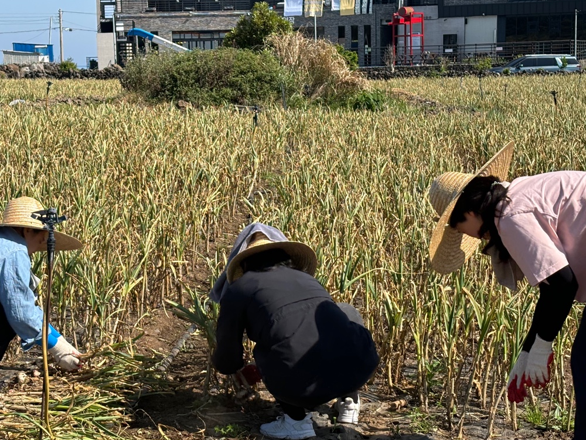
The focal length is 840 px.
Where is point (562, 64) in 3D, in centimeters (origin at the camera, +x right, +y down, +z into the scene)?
(778, -449, 2498)

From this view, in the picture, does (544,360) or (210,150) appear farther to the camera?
(210,150)

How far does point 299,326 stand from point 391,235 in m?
2.08

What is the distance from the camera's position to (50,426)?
2636 millimetres

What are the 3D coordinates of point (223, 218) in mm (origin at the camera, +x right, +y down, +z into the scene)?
(-468, -8, 5680)

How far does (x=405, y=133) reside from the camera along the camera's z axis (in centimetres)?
856

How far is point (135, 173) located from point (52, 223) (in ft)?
11.9

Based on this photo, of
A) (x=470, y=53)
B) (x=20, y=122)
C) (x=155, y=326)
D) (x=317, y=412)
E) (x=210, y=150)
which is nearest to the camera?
(x=317, y=412)

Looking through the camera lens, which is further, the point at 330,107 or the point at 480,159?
the point at 330,107

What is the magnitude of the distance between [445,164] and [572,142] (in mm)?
1624

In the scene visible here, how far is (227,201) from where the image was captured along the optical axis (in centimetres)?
563

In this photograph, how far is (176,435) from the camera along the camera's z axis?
287cm

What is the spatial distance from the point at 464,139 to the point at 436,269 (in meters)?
5.82

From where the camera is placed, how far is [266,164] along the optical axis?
7.32 m

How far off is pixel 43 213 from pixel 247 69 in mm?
10005

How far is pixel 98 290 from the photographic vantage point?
3.65 metres

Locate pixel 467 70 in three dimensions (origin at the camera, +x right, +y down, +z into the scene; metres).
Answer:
(5.51, -4.74, 27.25)

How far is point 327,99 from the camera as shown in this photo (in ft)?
43.9

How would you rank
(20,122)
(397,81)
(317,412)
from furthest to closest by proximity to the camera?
1. (397,81)
2. (20,122)
3. (317,412)

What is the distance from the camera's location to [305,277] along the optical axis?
2.84 metres

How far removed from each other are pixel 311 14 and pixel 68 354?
115ft

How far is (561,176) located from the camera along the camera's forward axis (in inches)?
97.6

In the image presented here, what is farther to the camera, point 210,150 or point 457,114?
point 457,114
